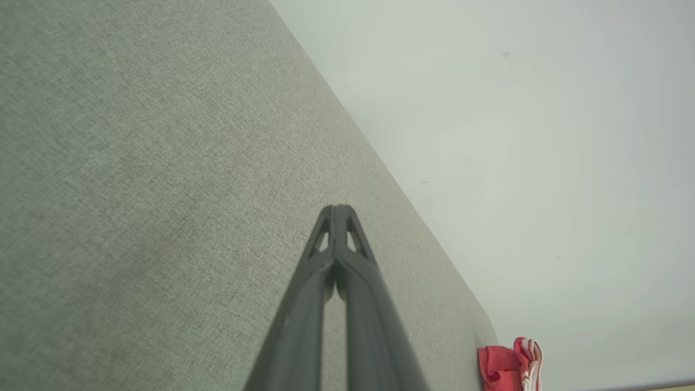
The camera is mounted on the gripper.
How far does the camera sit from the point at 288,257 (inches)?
7.9 inches.
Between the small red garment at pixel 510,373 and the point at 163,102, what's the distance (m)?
0.520 metres.
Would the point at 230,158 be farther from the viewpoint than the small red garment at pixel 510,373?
No.
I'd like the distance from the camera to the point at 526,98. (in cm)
53.2 centimetres.
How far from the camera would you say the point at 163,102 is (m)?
0.159 metres.
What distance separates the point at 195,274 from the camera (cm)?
14.6 centimetres.
